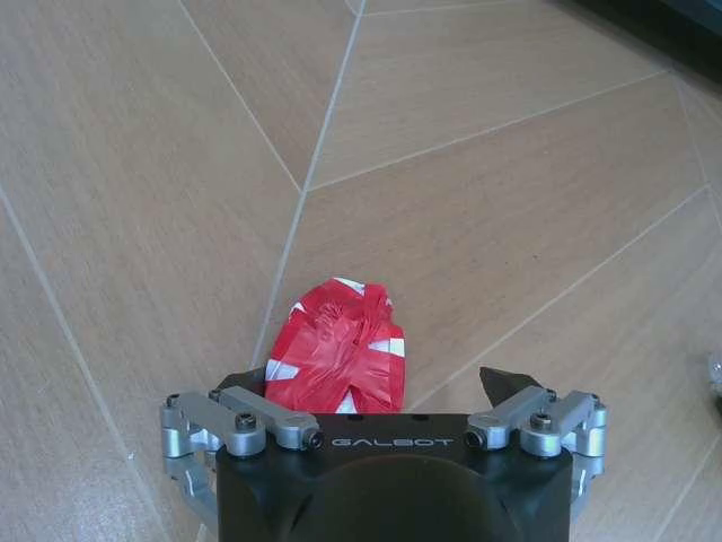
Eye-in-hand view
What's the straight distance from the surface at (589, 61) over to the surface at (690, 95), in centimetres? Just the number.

16

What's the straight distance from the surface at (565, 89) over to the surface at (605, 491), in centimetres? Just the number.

35

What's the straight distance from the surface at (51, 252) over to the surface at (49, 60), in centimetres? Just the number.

11

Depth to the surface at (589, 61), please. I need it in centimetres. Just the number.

46

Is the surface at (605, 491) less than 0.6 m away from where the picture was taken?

yes

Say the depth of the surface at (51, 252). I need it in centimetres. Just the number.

20

